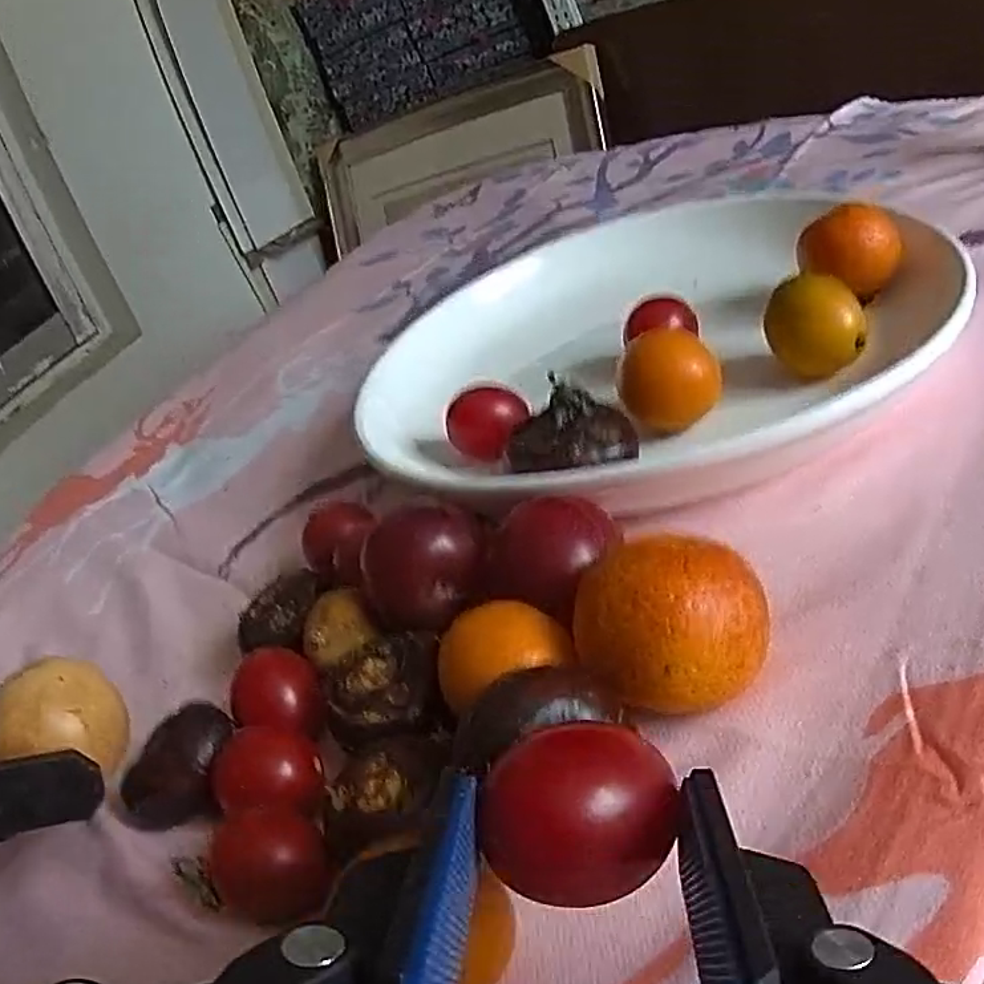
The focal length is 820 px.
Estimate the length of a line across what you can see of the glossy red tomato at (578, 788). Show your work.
True size: about 3.0 cm
Endpoints: (578, 719), (578, 908)
Size in pixels = 908 - 719 = 189 px
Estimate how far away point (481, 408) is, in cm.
29.4
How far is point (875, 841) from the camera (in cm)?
15.1
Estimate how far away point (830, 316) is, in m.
0.268
